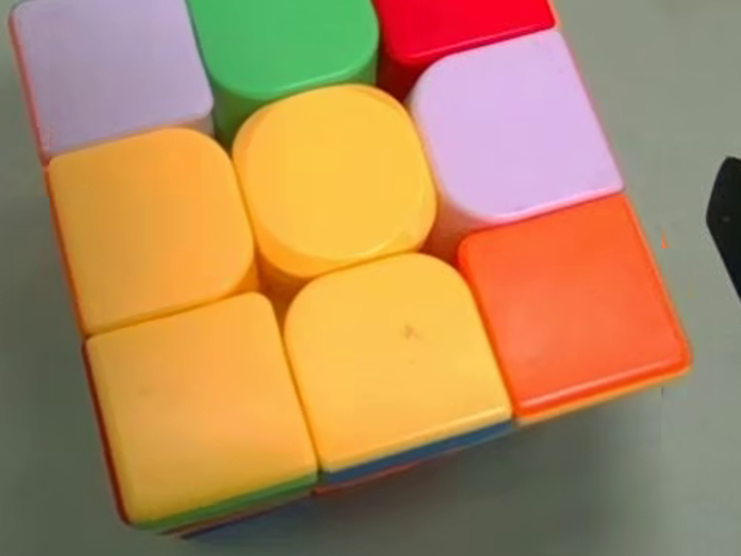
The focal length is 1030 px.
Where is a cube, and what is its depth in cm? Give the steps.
Pixel: (333, 212)
Edges: (247, 206), (425, 150)
Apparent span = √((425 − 247)² + (206 − 150)²) = 187 px
True span ≈ 1.9 cm
Depth = focal length × true span ÷ apparent span = 1030 × 1.9 ÷ 187 = 10.5 cm
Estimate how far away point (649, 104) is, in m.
0.166
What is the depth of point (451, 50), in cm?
10.6
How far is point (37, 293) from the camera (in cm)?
15.7
